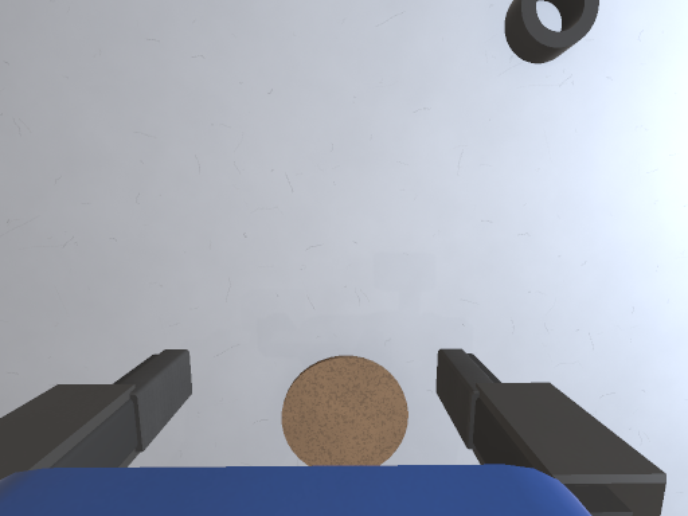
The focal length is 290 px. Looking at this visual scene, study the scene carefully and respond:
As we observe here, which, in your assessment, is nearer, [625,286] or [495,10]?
[495,10]

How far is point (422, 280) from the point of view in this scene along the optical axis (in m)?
0.225

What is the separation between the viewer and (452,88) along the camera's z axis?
0.687 feet

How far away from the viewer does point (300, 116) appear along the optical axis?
209mm

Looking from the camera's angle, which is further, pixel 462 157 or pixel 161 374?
pixel 462 157

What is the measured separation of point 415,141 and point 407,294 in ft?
0.380

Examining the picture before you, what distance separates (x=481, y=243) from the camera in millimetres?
223

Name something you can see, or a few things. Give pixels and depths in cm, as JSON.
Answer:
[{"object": "coaster", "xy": [344, 413], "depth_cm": 23.1}]

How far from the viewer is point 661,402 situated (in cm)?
24.3

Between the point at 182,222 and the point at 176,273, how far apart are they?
0.039 m

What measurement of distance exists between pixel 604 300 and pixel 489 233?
0.110 m

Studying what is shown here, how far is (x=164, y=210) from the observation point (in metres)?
0.213

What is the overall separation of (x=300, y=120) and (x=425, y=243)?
0.428 feet

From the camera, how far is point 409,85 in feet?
0.684

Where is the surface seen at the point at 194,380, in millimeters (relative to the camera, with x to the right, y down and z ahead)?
(-119, 98, 229)

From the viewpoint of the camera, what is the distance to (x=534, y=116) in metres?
0.213

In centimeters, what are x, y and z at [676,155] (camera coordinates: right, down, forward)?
(25.4, -7.8, 22.0)
